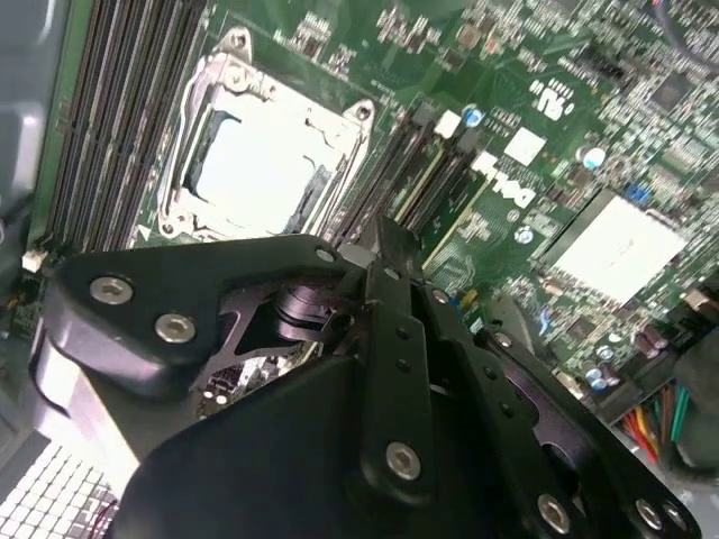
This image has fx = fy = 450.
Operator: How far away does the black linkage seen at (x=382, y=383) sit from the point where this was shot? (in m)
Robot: Maybe 0.078 metres.
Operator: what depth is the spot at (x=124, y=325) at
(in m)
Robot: Roughly 0.068 metres from the viewpoint.
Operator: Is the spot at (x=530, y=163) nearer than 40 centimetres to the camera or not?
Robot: yes
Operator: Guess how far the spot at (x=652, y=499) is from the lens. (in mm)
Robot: It's about 86 millimetres away.
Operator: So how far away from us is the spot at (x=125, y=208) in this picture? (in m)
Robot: That's 0.210 metres.
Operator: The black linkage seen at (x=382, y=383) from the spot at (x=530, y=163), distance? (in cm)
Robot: Straight line: 14.9 centimetres.
